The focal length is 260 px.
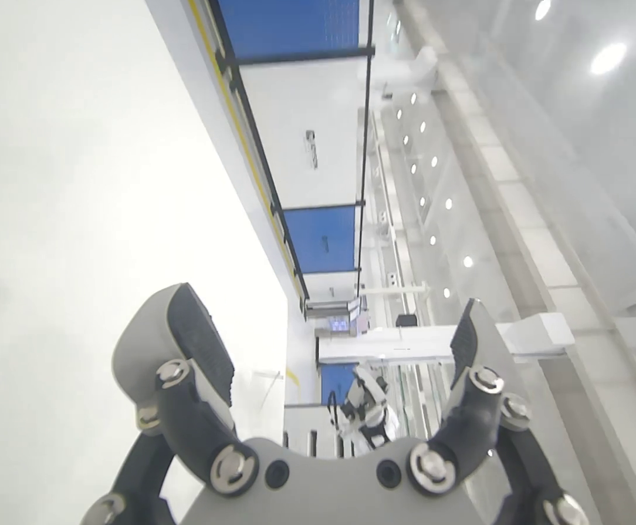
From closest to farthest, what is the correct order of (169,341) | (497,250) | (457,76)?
1. (169,341)
2. (497,250)
3. (457,76)

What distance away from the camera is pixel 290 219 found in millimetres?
2268

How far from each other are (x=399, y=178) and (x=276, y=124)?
4.518 metres

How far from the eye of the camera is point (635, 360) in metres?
2.262

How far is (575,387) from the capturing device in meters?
2.607

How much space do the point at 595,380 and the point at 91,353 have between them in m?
3.662

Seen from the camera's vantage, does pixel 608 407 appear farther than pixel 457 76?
No

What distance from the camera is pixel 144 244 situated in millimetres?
283

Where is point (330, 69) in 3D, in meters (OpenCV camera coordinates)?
(0.077, -1.067, 1.492)

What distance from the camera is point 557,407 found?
9.089 feet

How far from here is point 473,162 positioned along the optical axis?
409.9 cm

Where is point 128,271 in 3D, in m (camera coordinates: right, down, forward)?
(-0.183, 0.010, 0.262)

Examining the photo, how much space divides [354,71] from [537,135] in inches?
125.98

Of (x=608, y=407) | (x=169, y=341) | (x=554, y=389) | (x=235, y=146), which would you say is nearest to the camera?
(x=169, y=341)

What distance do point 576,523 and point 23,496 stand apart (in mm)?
290

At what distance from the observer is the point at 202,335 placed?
0.323 ft

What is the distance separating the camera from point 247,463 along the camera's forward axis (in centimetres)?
5.8

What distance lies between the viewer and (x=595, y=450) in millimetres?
2415

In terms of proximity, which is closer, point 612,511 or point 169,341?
point 169,341

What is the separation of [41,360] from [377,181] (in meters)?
5.734

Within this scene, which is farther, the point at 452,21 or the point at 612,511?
the point at 452,21

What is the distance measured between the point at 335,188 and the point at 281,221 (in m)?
0.569

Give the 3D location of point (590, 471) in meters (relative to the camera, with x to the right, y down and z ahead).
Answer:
(2.778, 2.122, 2.443)
